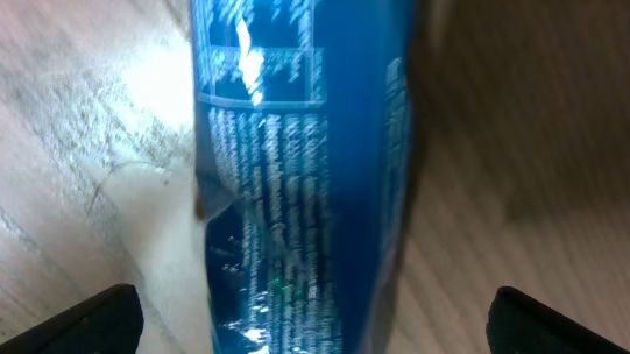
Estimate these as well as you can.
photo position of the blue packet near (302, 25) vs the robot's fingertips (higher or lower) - higher
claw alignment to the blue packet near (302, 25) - left by 0.0 inches, up by 2.6 inches
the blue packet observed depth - 2.3 inches
